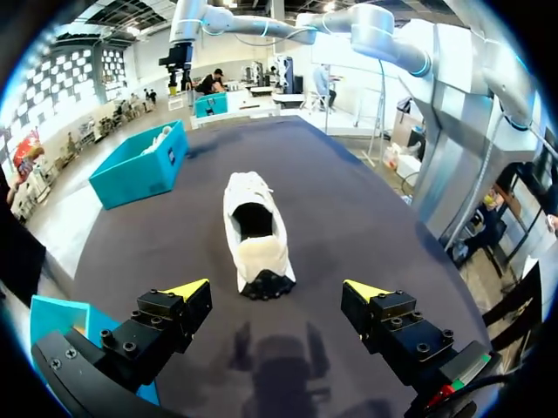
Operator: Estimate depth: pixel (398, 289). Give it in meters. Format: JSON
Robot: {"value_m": 0.262}
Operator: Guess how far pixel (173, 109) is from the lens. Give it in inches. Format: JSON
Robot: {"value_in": 194.6}
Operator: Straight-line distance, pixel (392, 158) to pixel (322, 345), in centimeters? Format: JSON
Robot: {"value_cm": 254.4}
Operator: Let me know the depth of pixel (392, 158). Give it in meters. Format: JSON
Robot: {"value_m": 2.059}
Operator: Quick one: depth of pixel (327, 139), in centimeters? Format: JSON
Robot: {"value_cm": 73.6}
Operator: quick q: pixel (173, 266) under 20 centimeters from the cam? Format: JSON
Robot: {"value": false}
